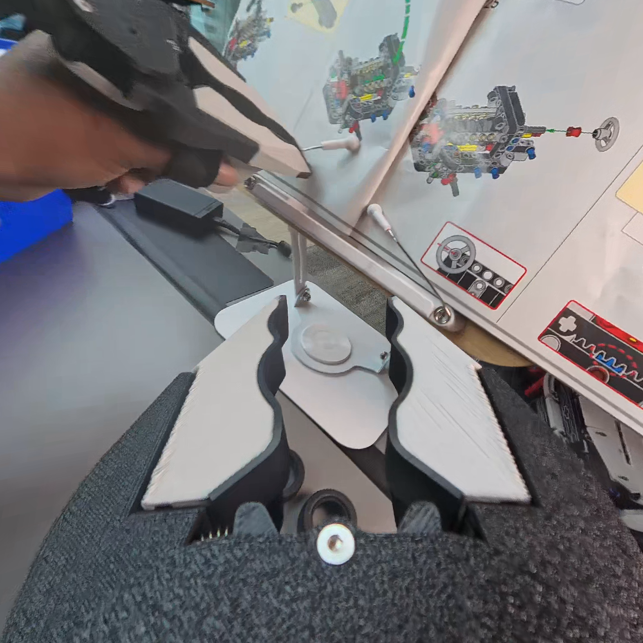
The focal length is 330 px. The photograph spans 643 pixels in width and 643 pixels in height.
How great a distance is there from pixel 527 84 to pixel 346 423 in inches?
11.50

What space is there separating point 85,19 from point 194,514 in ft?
0.630

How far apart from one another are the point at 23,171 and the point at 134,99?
0.266 feet

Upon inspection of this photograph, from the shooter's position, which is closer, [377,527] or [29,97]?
[29,97]

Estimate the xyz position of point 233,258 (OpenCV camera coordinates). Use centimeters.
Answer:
(-12.3, -8.8, 47.9)

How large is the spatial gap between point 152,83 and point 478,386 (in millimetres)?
192

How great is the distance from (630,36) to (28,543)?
1.478 ft

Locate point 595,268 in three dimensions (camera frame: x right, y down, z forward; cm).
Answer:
(16.0, -3.1, 18.3)

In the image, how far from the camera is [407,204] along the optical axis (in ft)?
0.745

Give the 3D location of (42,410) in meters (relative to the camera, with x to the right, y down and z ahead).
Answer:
(-0.215, 0.069, 0.267)

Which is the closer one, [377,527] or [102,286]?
[377,527]

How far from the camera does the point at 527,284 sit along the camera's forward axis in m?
0.196

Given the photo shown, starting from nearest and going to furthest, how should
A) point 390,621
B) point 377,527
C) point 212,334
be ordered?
point 390,621 → point 377,527 → point 212,334

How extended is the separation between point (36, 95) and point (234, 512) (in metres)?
0.221

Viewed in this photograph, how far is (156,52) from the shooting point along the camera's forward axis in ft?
0.551

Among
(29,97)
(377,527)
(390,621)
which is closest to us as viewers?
(390,621)

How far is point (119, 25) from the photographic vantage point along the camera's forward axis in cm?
15.7

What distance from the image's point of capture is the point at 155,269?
418mm

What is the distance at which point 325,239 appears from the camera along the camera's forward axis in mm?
250

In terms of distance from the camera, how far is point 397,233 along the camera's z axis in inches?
9.08

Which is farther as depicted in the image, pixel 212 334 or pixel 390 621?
pixel 212 334

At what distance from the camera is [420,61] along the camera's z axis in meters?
0.213

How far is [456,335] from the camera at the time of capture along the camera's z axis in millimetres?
232
